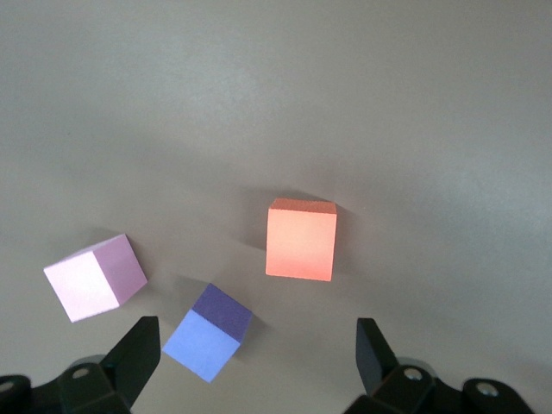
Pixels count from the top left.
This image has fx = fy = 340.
[request] Does the purple cube near (x=210, y=334) stretch wider than 8 centimetres?
[reply] No
[request] What's the depth of the pink block near (x=98, y=278) in this frame in centimetres?
[reply] It's roughly 32.4 centimetres from the lens.
